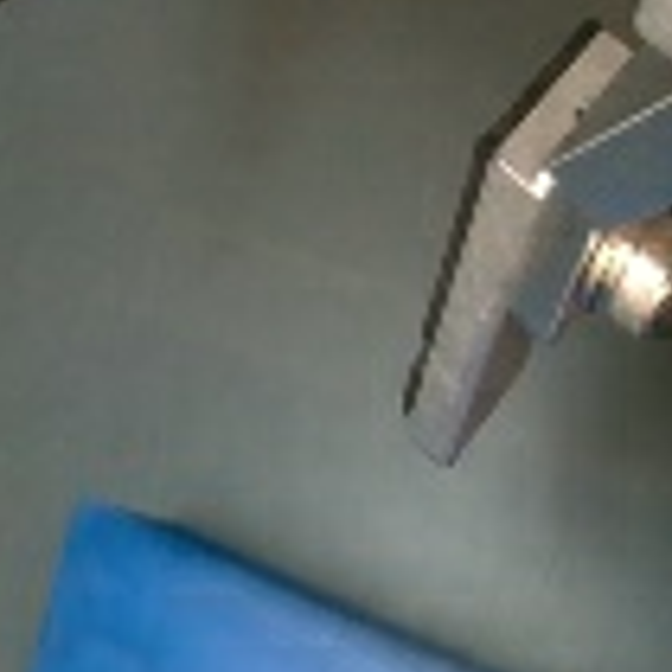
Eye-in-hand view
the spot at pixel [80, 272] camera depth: 26.8 cm
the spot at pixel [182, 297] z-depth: 25.9 cm
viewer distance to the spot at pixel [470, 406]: 13.0 cm
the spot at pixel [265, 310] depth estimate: 25.2 cm
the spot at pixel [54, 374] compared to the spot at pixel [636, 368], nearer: The spot at pixel [636, 368]
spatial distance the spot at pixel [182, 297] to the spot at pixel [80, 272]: 3.2 cm
